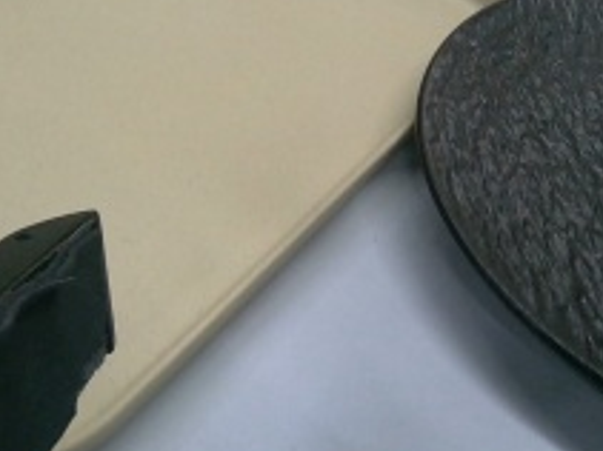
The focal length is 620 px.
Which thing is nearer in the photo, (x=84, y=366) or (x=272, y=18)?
(x=84, y=366)

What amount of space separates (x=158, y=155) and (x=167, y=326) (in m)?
0.066

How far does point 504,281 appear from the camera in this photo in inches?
6.06

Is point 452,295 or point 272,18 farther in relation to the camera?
point 272,18

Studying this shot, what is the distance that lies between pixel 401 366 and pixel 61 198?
0.116 metres

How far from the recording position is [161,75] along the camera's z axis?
9.35 inches

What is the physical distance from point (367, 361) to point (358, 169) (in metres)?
0.061

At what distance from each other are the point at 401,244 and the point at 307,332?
0.138ft

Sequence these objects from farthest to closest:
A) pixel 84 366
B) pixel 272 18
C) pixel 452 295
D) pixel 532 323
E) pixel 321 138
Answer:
pixel 272 18, pixel 321 138, pixel 452 295, pixel 532 323, pixel 84 366

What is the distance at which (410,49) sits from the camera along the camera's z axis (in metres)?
0.248

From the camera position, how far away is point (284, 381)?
16.3cm

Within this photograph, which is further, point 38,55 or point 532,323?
point 38,55

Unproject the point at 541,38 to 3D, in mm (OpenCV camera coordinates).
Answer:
(93, -72, 229)

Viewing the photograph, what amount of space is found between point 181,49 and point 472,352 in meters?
0.161

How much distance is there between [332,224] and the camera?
0.195m

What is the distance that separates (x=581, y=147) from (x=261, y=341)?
12.4cm

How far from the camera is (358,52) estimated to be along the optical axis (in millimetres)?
247

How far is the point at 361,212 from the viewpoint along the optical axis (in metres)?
0.198

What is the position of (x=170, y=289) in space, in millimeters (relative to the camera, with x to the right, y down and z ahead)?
(-36, 18, 178)

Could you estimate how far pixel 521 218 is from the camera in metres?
0.178

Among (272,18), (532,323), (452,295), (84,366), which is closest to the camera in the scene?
(84,366)

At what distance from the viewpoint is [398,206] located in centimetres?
20.0

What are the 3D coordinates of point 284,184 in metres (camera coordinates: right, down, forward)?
(-0.005, -0.014, 0.204)
